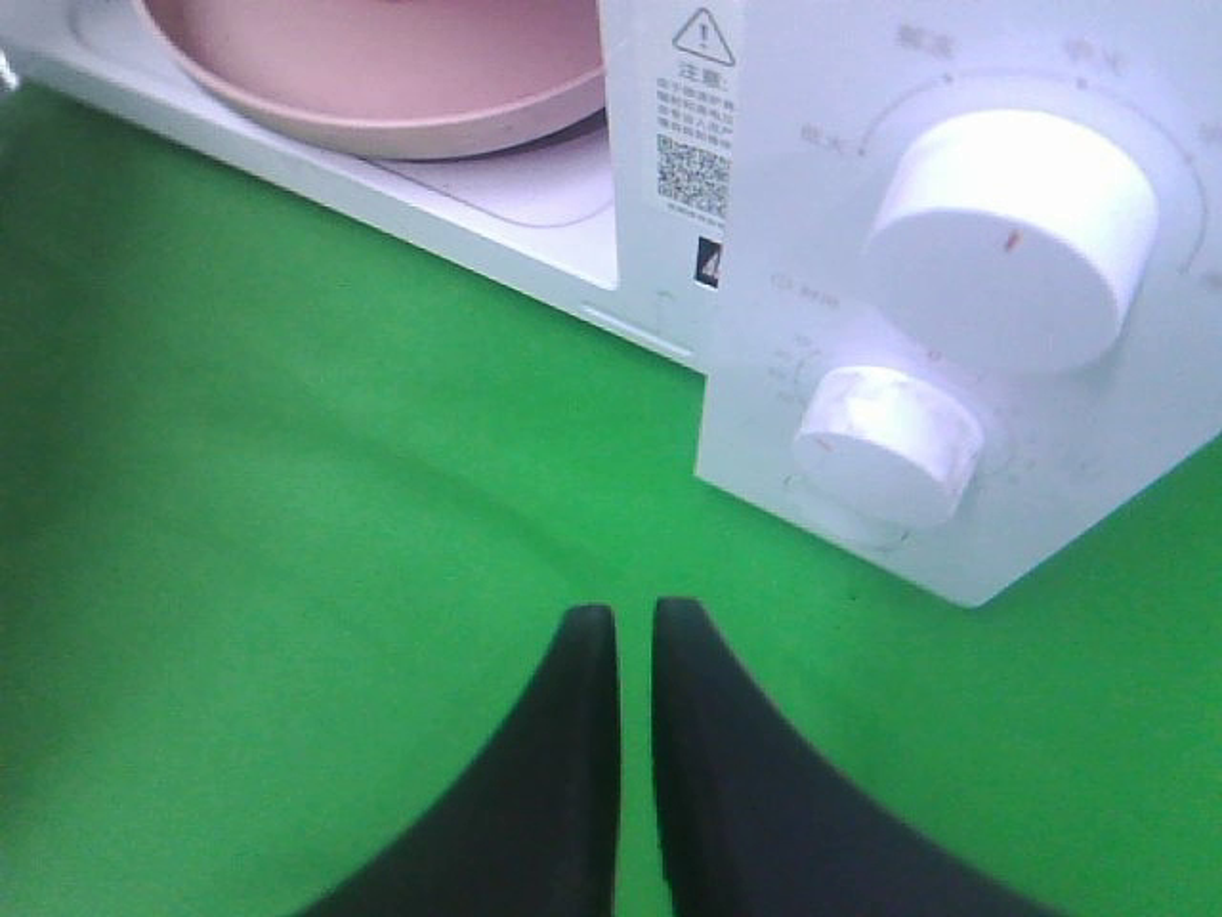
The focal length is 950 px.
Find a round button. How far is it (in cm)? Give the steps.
Pixel: (1016, 224)
Opposite edges: (888, 191), (1135, 289)
Size in the image = √((1135 − 888)² + (289 − 191)²) = 266 px
True size ≈ 3.3 cm
Depth = focal length × true size ÷ size in the image = 950 × 3.3 ÷ 266 = 11.8 cm
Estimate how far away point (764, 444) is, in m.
0.243
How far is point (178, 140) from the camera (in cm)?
36.9
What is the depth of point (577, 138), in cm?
31.6
